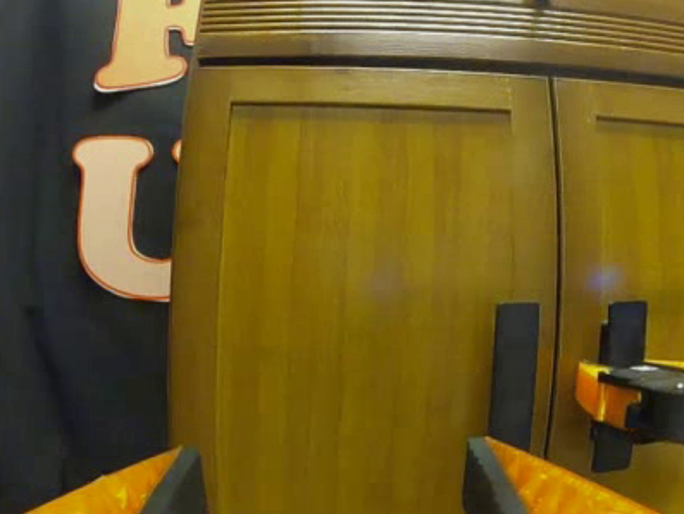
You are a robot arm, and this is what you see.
Q: How far off is point (622,225) from whoever took this picture?
A: 15.2 inches
Q: Between the shoe cabinet at (441,263) and point (503,159), what's the distance?
A: 3.9 inches
Q: i need the depth for point (431,200)
A: 15.4 inches
Q: Quick one: depth of the shoe cabinet at (441,263)?
A: 15.4 inches
Q: From where this photo was taken, how far away is point (450,188)?
A: 15.4 inches
